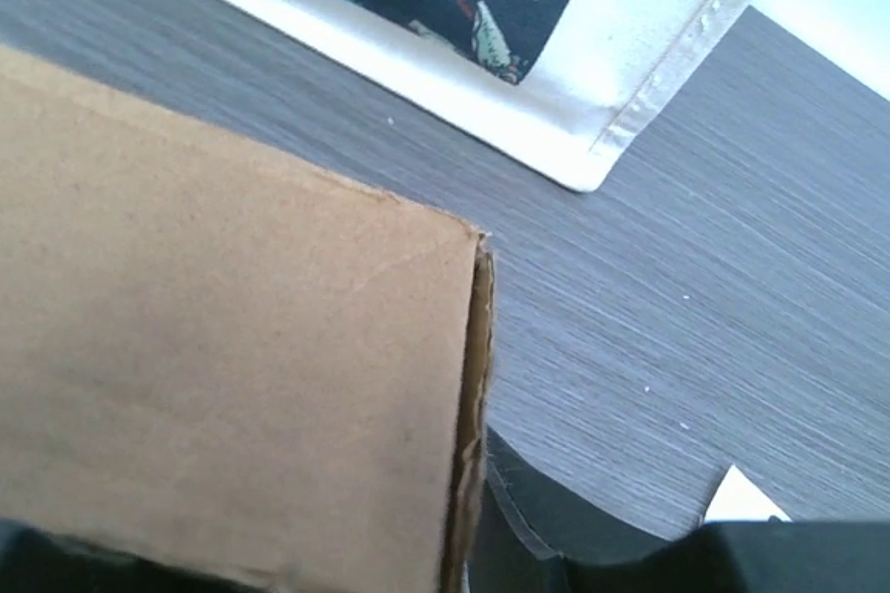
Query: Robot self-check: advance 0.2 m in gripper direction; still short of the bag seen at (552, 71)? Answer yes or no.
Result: No.
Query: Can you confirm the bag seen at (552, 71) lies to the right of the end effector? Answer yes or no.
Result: Yes.
